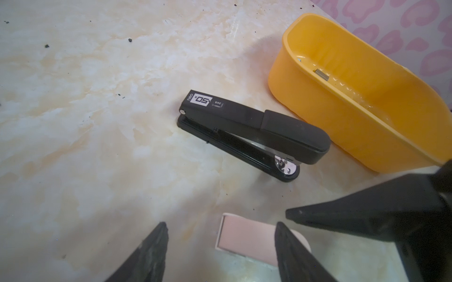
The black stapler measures 2.2 in across.
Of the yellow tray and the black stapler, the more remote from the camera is the yellow tray.
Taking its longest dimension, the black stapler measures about 5.5 in.
